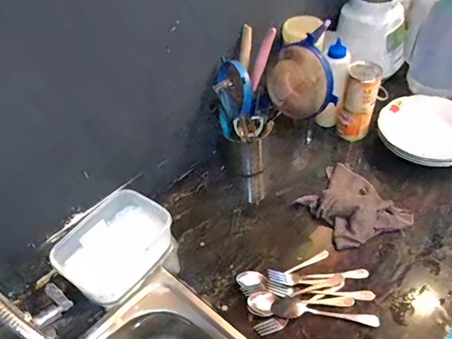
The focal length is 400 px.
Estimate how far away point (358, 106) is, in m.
0.873
